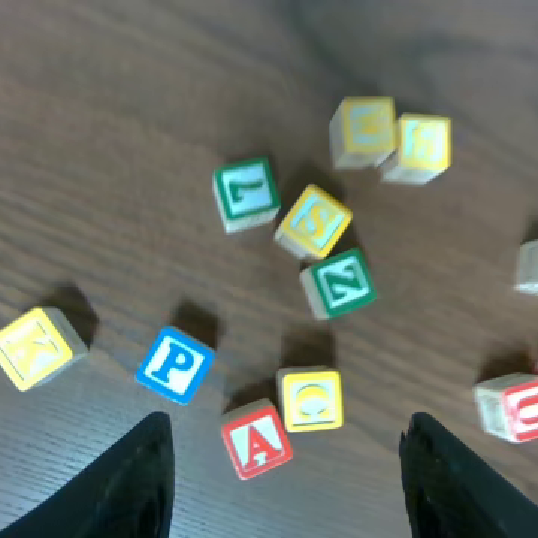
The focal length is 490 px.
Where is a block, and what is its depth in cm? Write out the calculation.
Pixel: (36, 345)
Edges: (17, 318), (56, 373)
Apparent size = √((56 - 17)² + (373 - 318)²) = 67 px
Actual size ≈ 3.3 cm
Distance from the camera = focal length · actual size / apparent size = 490 · 3.3 / 67 = 24.1 cm
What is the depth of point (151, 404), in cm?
26.9
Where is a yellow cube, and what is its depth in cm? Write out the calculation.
Pixel: (316, 221)
Edges: (294, 253), (332, 199)
Apparent size = √((332 - 294)² + (253 - 199)²) = 66 px
Actual size ≈ 3.6 cm
Distance from the camera = focal length · actual size / apparent size = 490 · 3.6 / 66 = 26.7 cm
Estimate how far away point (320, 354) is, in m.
0.286
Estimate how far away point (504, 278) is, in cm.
30.7
